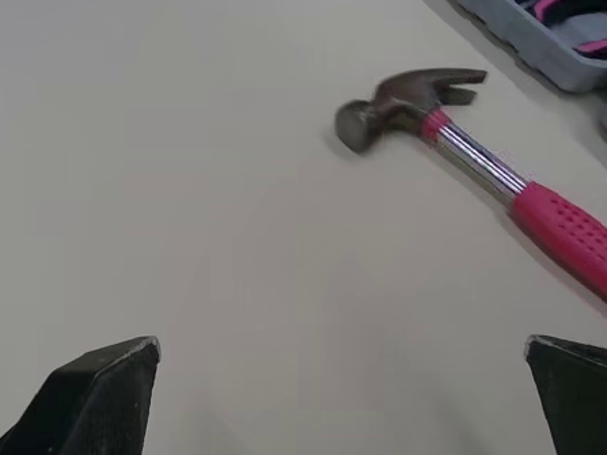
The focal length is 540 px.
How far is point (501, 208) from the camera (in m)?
0.224
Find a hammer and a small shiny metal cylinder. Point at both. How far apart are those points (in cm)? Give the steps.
Hammer: at (408, 103), depth ≈ 22.9 cm
Small shiny metal cylinder: at (452, 139), depth ≈ 23.1 cm
Gap in the image plane ≈ 2.5 cm
Depth gap = 23.1 - 22.9 = 0.2 cm
Distance = √(gap in the image plane² + depth gap²) = √(2.5² + 0.2²) = 2.5 cm
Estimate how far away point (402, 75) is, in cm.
23.7
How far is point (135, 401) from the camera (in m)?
0.087
